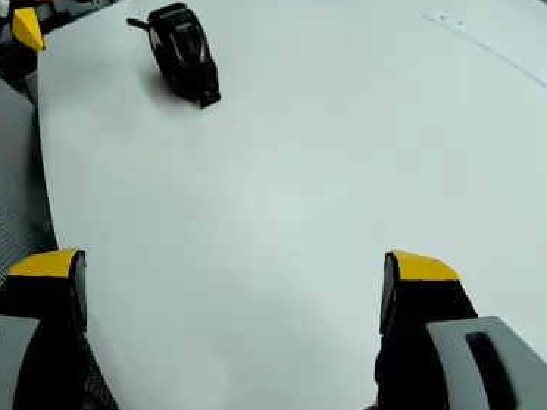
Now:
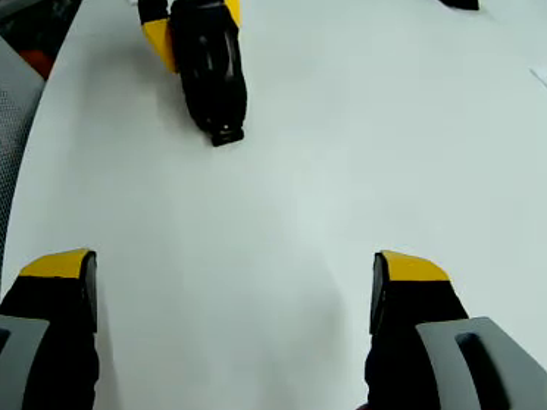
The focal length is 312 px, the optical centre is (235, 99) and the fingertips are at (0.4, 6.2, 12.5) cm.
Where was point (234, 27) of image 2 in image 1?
[198, 21]
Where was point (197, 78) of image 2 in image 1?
[182, 62]
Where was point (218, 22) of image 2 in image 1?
[185, 20]
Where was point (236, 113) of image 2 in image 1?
[212, 82]
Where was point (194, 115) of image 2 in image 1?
[180, 93]
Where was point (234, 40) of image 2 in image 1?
[201, 31]
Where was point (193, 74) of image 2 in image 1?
[178, 59]
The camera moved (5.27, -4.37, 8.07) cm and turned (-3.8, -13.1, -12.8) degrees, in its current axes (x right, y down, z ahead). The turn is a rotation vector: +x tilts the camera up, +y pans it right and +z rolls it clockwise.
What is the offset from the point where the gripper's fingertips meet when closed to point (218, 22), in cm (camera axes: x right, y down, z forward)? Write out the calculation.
Same point in image 1: (185, 20)
Lens distortion: small
Corrected for the turn = (185, 20) rotated by (3.8, 13.1, 12.8) degrees = (277, -3)
Shift in x = 277 - 218 = 59 px
Pixels from centre = 277 - 235 = 42 px
Depth = (focal length * move right - pixels from centre * move ahead) / shift = (312 * 5.27 - 42 * 8.07) / 59 = (1644.24 - 338.94) / 59 = 1305.3 / 59 = 22.1 cm
Right of the camera = (x - centre x) * depth / focal length = (218 - 235) * 22.1 / 312 = -1.2 cm
Down from the camera = (y - centre y) * depth / focal length = (22 - 99) * 22.1 / 312 = -5.5 cm
From the fingertips = (right, down, depth) - fingertips = (-1.2, -5.5, 22.1) - (0.4, 6.2, 12.5) = (-1.6, -11.7, 9.6) cm
Between the fingers? no
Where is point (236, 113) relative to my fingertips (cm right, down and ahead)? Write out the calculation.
Same point in image 1: (212, 82)
Lens distortion: small
Corrected for the turn = (212, 82) rotated by (3.8, 13.1, 12.8) degrees = (290, 64)
Shift in x = 290 - 236 = 54 px
Pixels from centre = 290 - 235 = 55 px
Depth = (focal length * move right - pixels from centre * move ahead) / shift = (312 * 5.27 - 55 * 8.07) / 54 = (1644.24 - 443.85) / 54 = 1200.39 / 54 = 22.2 cm
Right of the camera = (x - centre x) * depth / focal length = (236 - 235) * 22.2 / 312 = 0.1 cm
Down from the camera = (y - centre y) * depth / focal length = (113 - 99) * 22.2 / 312 = 1.0 cm
From the fingertips = (right, down, depth) - fingertips = (0.1, 1.0, 22.2) - (0.4, 6.2, 12.5) = (-0.3, -5.2, 9.7) cm
Between the fingers? no
